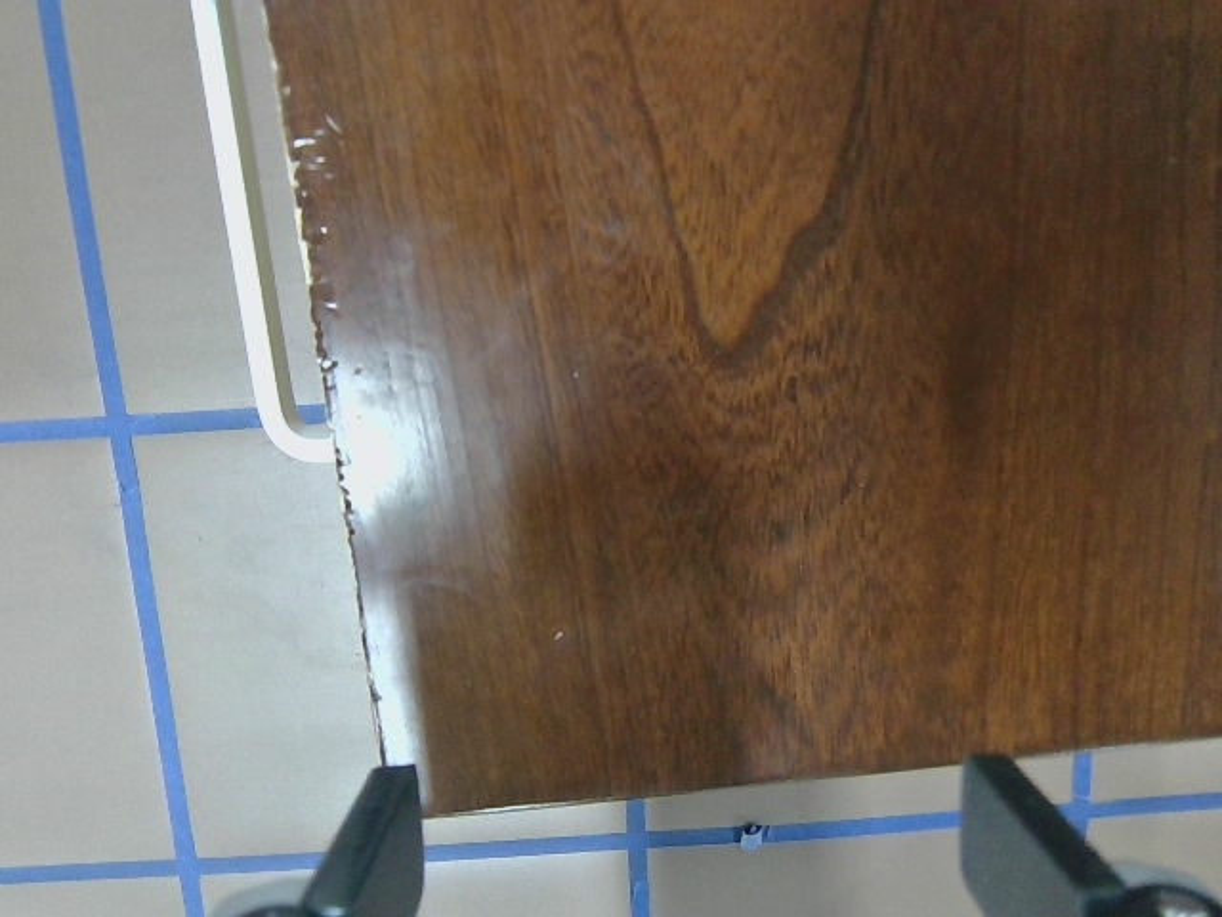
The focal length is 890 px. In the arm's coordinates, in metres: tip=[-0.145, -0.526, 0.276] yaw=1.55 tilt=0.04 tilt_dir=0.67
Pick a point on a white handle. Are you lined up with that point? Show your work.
White handle: at (287, 428)
Where the gripper would land: (658, 641)
Gap right in the picture ≈ -0.109 m
Gap up in the picture ≈ 0.054 m
Picture right, in the arm's axes = (cos(yaw), sin(yaw)) = (cos(1.55), sin(1.55)) = (0.021, 1.000)
Picture up, in the arm's axes = (-sin(yaw), cos(yaw)) = (-1.000, 0.021)
Move = gap right × picture right + gap up × picture up = -0.109 × (0.021, 1.000) + 0.054 × (-1.000, 0.021) = (-0.056, -0.108) m
Goal = tip + move = (-0.145, -0.526) + (-0.056, -0.108) = (-0.201, -0.634) m
Length of the move = √((-0.056)² + (-0.108)²) = 0.122 m
Lined up (within 0.02 m)? 0.122 ≥ 0.02, so no
